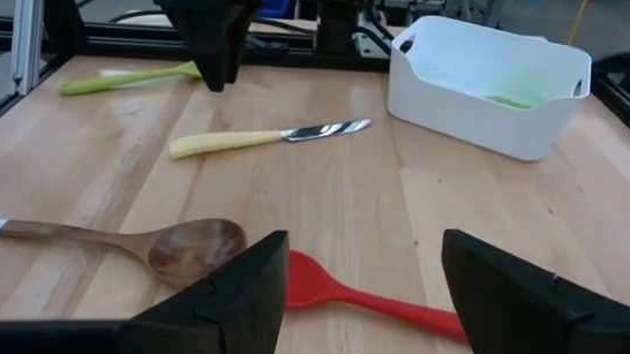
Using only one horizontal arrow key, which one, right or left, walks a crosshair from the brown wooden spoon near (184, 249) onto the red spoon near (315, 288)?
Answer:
Right.
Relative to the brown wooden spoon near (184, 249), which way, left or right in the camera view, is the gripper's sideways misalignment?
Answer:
Right.
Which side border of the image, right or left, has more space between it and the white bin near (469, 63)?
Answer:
Left.
